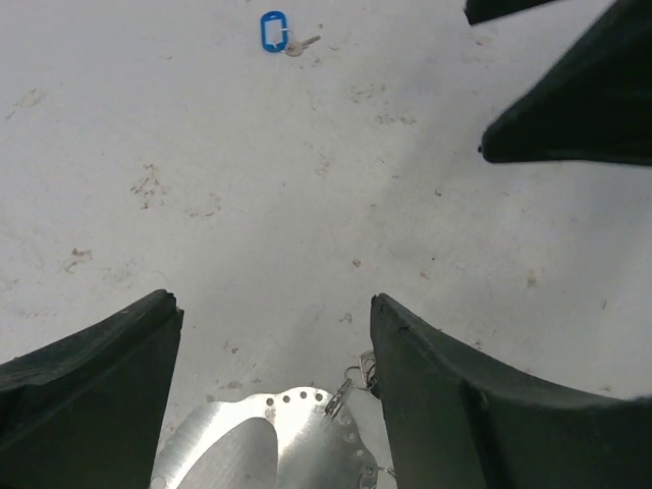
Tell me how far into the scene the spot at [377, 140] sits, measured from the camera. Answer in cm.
Approximately 32.9 cm.
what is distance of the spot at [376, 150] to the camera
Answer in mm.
Approximately 325 mm.
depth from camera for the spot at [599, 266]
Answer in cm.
Approximately 29.1 cm.
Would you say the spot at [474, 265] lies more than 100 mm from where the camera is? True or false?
True.
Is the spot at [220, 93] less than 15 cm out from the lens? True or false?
False.
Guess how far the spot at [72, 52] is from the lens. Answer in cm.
Approximately 36.6 cm.
